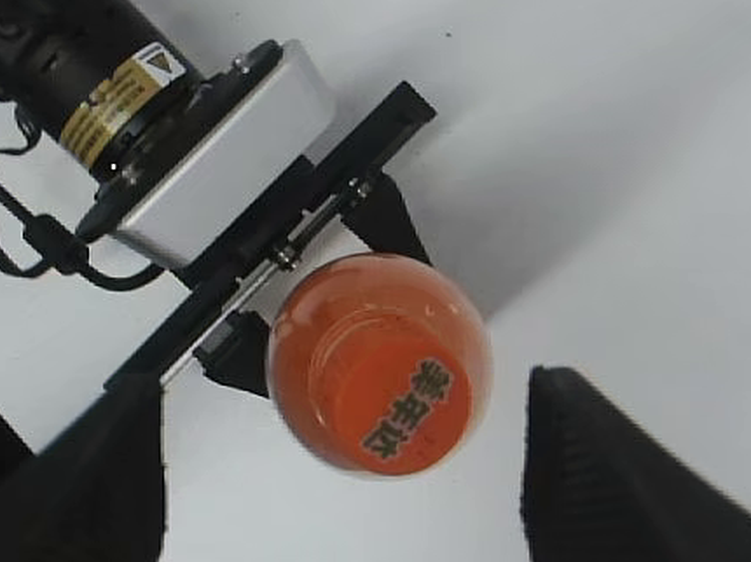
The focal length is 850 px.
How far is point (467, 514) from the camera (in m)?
0.400
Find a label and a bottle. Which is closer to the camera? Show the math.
Label: at (151, 70), depth ≈ 29.6 cm
Bottle: at (379, 346), depth ≈ 17.0 cm
Compare the depths: 17.0 < 29.6
Answer: bottle
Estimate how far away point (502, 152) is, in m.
0.406
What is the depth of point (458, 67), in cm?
40.7
